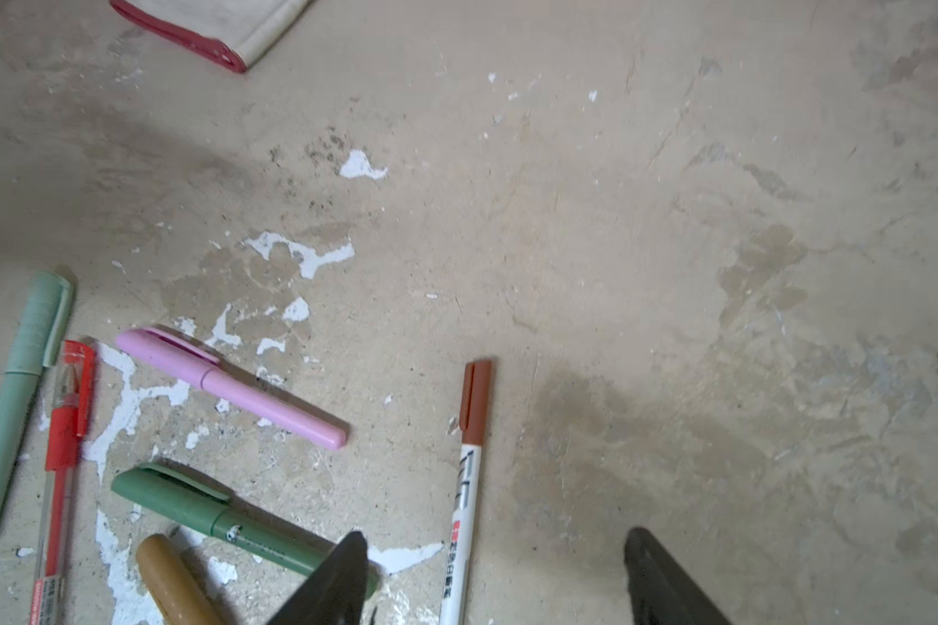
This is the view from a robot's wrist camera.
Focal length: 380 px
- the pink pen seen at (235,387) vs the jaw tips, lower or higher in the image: Higher.
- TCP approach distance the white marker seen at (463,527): 0.059 m.
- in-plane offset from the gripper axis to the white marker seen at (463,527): 0.015 m left, 0.065 m down.
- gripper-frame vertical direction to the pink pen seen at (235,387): Down.
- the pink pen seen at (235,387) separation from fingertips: 0.171 m.
